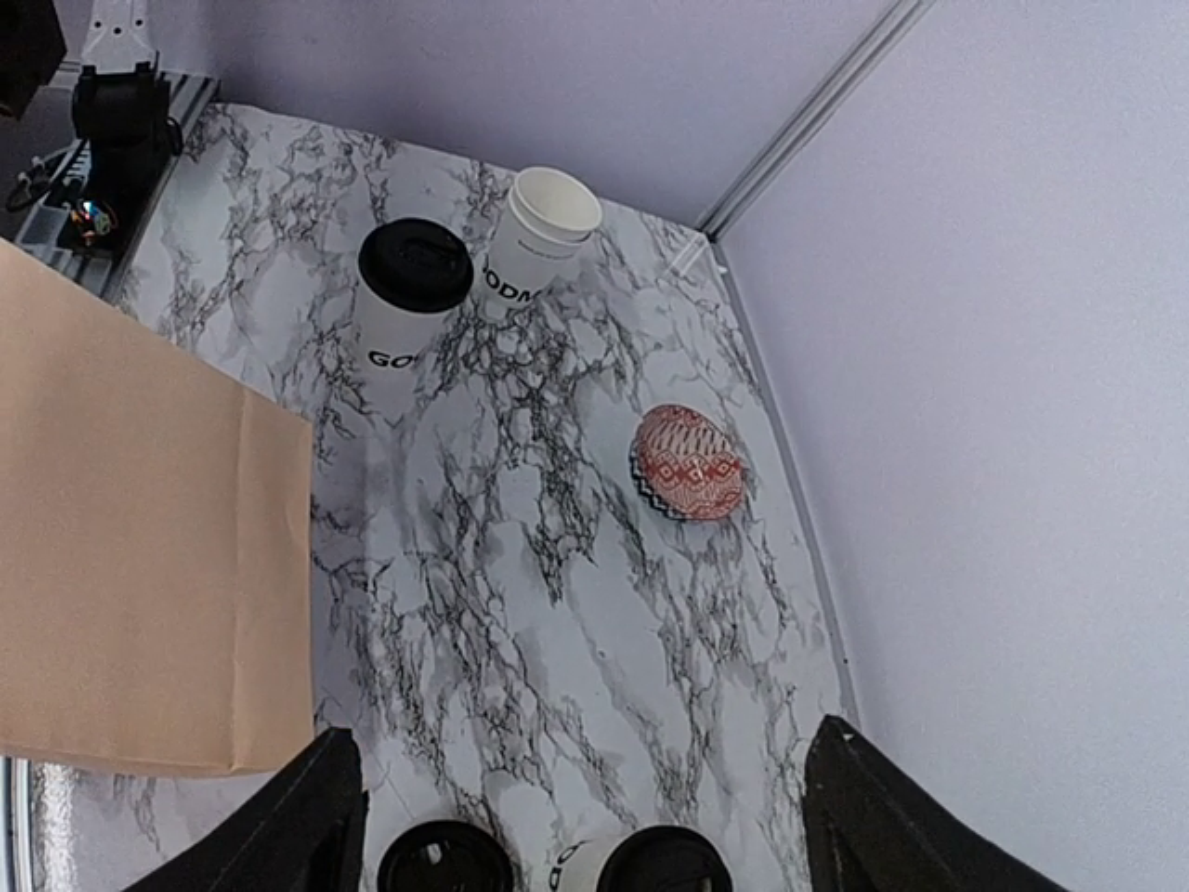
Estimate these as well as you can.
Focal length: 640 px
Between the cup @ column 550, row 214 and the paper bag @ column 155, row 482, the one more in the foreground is the paper bag.
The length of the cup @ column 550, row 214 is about 144 mm.
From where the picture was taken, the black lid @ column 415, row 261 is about 444 mm away.
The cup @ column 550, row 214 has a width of 74 mm.
